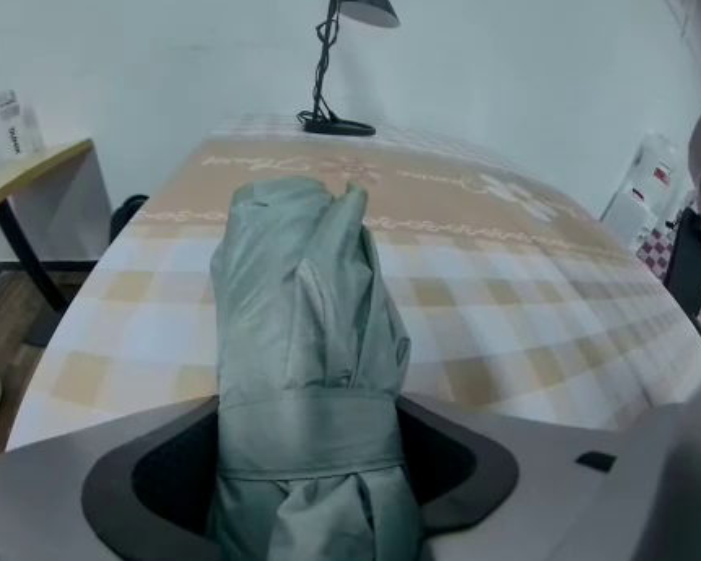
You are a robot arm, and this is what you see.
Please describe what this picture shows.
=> A gripper holds a folded grey-green fabric item in front of a table with a patterned cloth, on which a dark lamp stands near a pale wall.
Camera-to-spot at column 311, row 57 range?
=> 23.5 inches
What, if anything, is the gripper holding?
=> A folded grey-green umbrella
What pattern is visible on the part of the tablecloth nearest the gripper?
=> It has a checked pattern of tan and white.
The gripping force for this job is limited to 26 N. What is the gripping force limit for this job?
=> The gripping force limit is 26 N.
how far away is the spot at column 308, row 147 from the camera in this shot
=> 16.1 inches
